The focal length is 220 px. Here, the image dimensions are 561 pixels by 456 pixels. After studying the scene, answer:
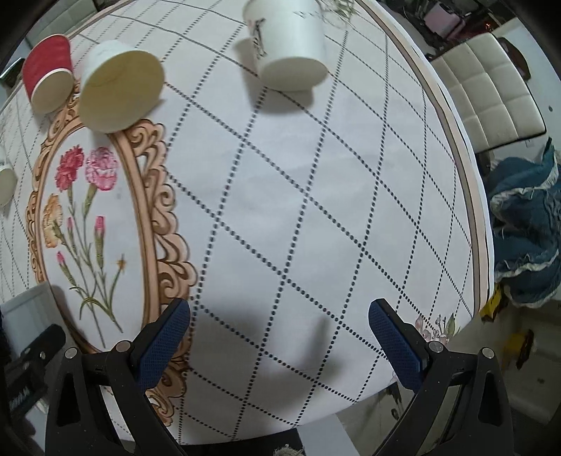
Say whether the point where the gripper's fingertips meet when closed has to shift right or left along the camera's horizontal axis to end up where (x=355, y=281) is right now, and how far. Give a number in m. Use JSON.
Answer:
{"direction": "right", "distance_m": 0.062}

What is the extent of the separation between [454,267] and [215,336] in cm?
26.2

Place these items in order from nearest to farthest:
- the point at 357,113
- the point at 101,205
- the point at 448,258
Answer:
the point at 101,205
the point at 357,113
the point at 448,258

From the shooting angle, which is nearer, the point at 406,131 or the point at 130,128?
the point at 130,128

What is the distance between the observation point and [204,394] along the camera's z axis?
15.1 centimetres

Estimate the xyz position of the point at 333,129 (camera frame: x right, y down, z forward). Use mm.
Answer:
(47, -92, 162)

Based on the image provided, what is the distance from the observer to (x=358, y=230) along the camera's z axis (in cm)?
16.7

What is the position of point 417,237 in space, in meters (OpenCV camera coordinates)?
(0.134, -0.001, 0.177)

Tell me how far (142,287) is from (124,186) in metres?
0.082

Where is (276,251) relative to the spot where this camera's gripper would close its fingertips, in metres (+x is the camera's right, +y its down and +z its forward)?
(-0.003, -0.027, 0.028)

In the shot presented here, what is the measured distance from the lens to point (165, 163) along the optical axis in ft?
0.468

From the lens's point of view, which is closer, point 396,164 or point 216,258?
point 216,258

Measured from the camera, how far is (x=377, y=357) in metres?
0.174

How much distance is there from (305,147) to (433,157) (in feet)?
0.502

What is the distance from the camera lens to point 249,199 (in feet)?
0.503

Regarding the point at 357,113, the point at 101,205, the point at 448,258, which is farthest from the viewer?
the point at 448,258

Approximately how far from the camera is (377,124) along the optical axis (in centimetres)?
16.8

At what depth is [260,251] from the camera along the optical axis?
156 mm

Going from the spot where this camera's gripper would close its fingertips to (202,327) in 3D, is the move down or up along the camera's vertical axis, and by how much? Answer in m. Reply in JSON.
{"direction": "down", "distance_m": 0.032}

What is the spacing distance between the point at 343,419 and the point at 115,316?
0.256 m

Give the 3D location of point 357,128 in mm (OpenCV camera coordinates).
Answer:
(70, -97, 165)

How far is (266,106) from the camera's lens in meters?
0.153

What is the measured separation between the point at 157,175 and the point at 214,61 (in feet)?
0.397

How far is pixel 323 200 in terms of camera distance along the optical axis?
0.162 meters

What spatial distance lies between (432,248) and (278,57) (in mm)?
220

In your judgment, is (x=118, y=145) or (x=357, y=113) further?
(x=357, y=113)

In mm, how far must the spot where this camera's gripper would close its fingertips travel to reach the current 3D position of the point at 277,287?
29
